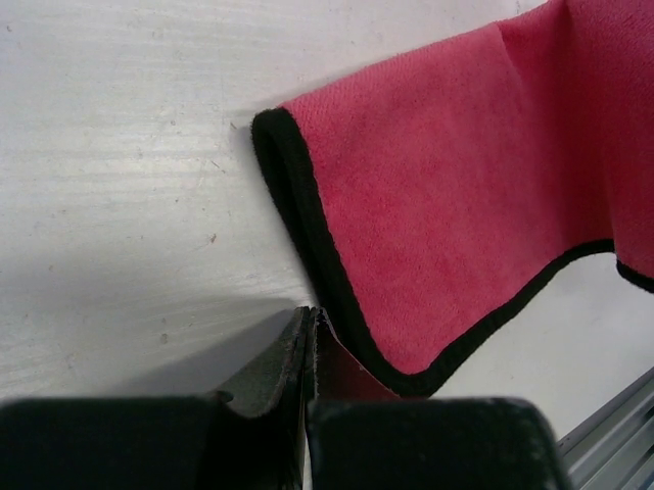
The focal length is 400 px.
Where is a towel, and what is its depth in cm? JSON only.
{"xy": [441, 178], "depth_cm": 18.4}
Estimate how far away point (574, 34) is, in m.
0.198
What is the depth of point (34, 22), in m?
0.110
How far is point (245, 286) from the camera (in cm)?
14.2
